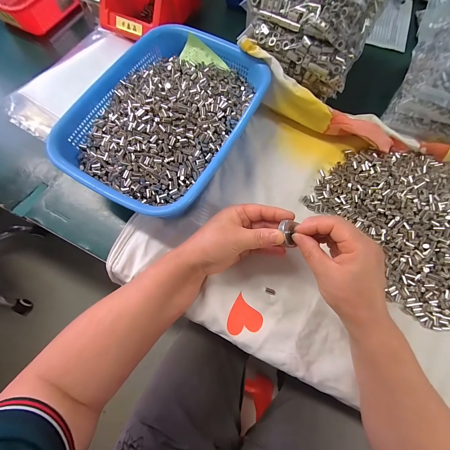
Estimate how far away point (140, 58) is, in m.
0.297
